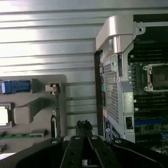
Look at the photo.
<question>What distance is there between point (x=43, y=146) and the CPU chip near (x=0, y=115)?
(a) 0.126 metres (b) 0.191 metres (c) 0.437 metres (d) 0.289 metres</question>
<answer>d</answer>
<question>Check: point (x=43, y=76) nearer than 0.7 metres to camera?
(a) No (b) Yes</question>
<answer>b</answer>
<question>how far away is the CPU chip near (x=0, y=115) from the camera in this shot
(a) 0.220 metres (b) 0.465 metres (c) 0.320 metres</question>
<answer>c</answer>
